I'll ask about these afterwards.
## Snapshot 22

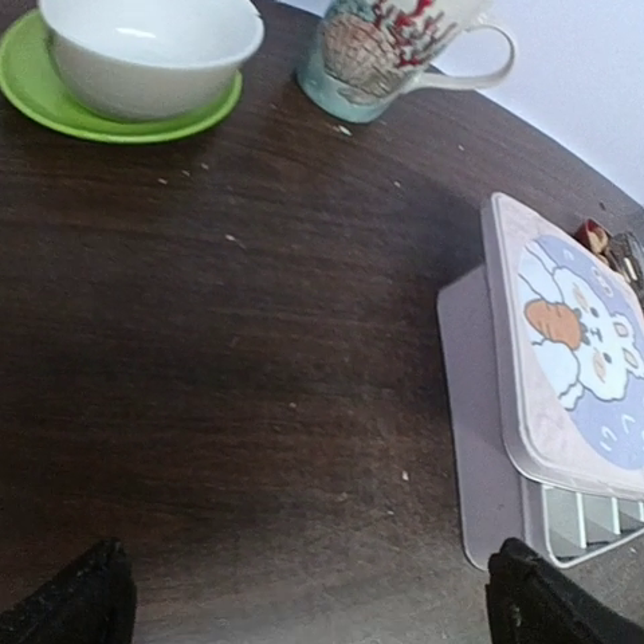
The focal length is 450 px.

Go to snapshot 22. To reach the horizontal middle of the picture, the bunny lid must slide left.
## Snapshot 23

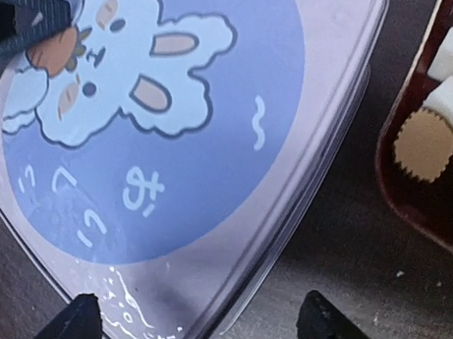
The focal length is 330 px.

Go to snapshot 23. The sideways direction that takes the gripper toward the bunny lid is left.
